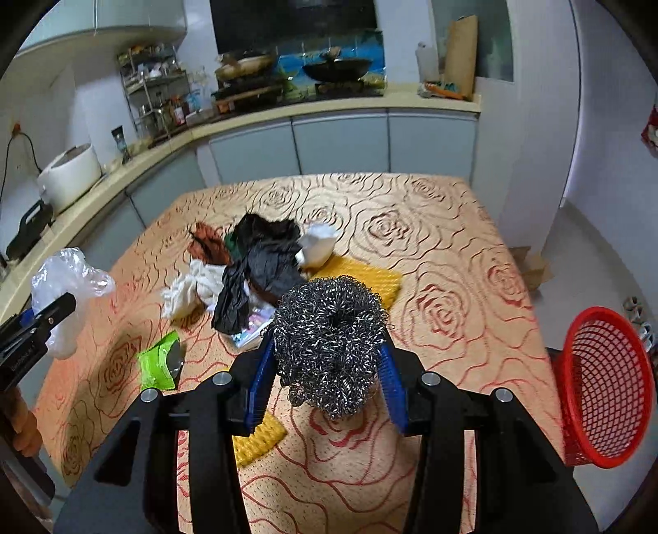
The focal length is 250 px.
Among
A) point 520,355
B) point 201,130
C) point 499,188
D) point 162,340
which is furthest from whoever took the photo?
point 201,130

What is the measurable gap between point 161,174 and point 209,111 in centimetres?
63.6

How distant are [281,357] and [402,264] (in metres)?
0.202

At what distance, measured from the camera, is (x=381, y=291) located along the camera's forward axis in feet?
0.730

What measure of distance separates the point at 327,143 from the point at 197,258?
791mm

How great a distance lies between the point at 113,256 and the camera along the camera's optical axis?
51.6cm

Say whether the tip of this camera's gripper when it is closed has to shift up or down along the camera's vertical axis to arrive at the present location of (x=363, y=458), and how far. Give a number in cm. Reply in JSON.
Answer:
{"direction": "down", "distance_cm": 9.5}

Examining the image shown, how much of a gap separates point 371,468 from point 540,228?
111.0 centimetres

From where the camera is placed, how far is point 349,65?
2.586 ft

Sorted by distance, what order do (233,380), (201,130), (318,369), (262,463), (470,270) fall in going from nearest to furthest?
(233,380)
(318,369)
(262,463)
(470,270)
(201,130)

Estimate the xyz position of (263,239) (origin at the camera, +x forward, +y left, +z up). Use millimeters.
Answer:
(248, 64, 31)

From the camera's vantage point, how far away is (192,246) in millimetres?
302

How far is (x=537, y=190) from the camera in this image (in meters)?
0.656

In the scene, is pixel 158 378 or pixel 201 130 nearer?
pixel 158 378

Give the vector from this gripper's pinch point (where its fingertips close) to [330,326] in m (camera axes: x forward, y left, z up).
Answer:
(-0.021, 0.000, 0.012)

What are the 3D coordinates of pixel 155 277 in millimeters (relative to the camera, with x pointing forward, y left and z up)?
(319, 259, -11)

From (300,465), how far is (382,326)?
0.125 m

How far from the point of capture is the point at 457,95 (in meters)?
0.745

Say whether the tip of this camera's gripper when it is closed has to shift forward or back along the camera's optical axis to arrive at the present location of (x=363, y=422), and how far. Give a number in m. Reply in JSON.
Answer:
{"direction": "forward", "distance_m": 0.030}

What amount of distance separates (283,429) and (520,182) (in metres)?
0.960

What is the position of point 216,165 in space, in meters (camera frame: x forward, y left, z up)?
(0.960, 0.481, 0.454)

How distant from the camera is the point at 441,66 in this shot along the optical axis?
0.890 metres

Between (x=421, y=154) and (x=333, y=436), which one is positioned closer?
(x=333, y=436)

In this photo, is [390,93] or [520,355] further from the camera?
[390,93]

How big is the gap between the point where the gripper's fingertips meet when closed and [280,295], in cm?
7.3

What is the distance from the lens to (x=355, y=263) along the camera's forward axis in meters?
0.257

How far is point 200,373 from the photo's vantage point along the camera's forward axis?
0.202 meters
